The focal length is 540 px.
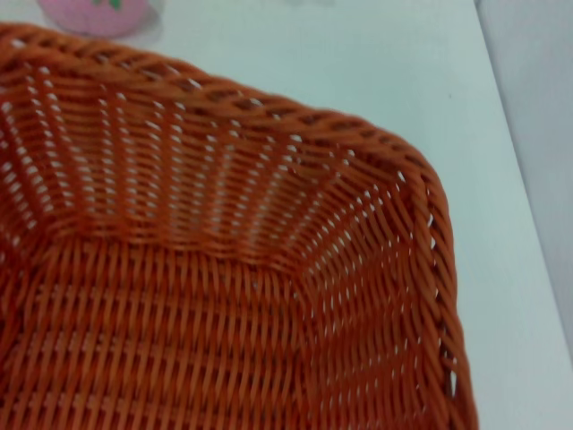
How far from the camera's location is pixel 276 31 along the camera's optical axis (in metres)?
0.408

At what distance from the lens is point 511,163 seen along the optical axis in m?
0.396

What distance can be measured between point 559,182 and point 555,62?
0.086 m

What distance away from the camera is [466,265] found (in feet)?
1.126

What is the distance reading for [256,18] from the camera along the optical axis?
16.15 inches

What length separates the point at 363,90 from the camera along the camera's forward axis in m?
0.400

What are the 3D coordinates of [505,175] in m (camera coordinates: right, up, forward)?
(0.152, 0.029, 0.389)

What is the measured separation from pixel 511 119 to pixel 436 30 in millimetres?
112

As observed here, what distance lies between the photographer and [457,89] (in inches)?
16.89

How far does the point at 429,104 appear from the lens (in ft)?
1.350

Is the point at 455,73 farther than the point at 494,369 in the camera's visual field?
Yes

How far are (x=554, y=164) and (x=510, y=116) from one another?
7.1 centimetres

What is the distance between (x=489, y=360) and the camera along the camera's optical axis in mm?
311

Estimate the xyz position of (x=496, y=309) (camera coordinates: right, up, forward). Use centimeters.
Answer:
(12.3, -5.6, 33.0)

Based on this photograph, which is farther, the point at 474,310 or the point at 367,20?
the point at 367,20

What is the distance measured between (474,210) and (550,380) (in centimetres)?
11.4
